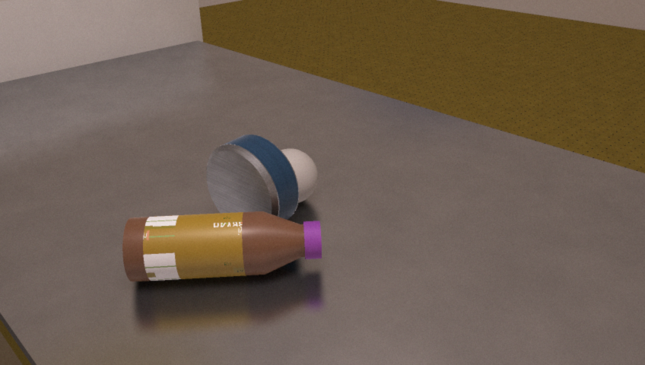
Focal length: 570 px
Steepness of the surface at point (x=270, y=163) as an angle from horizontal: 43 deg
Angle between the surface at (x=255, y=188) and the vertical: 0 deg
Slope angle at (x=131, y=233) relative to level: 28 deg
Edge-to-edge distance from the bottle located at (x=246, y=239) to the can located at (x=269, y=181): 0.6 centimeters
